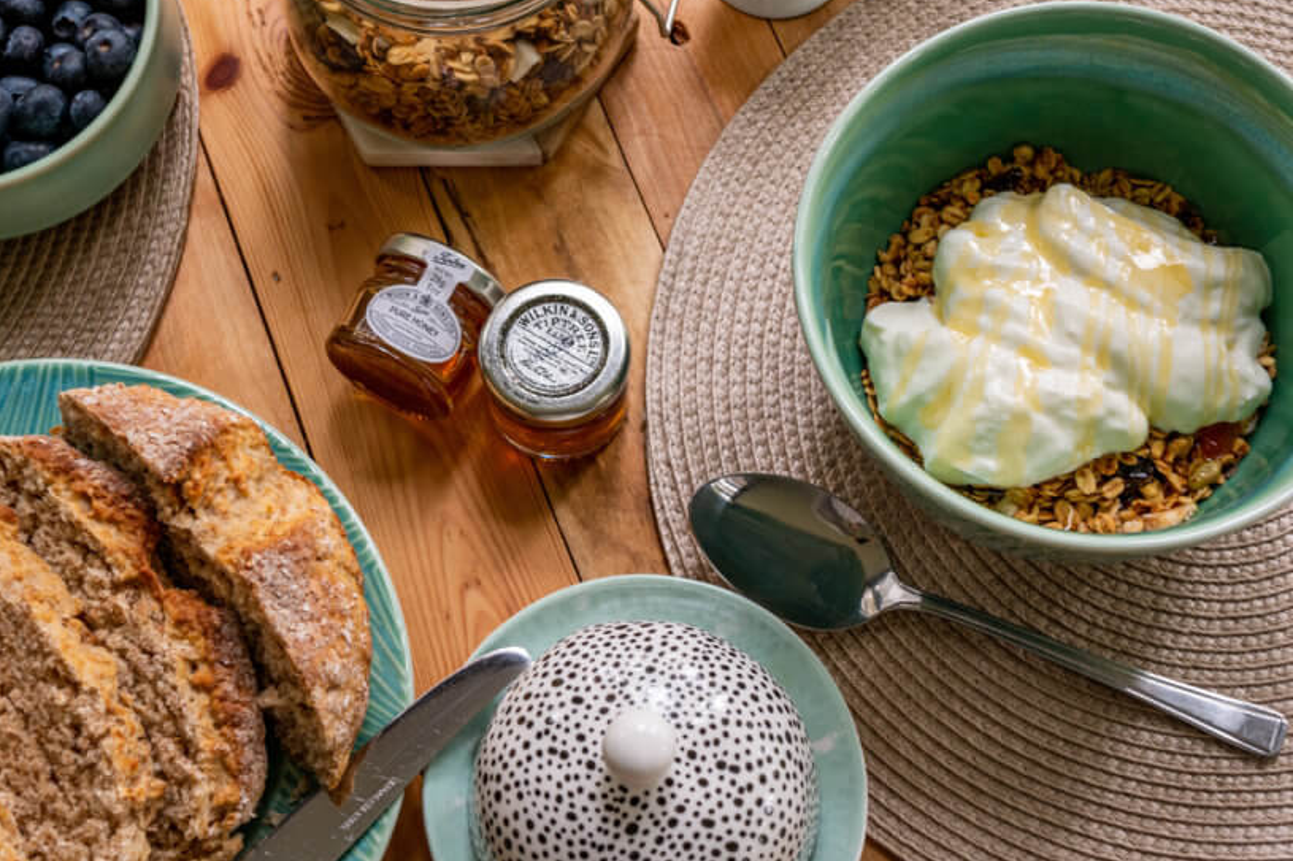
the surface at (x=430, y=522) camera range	0.755 meters
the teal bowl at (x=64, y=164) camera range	0.742 meters
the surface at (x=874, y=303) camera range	0.728 meters
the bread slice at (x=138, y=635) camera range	0.676 meters
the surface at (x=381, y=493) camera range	0.758 meters
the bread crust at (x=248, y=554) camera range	0.680 meters
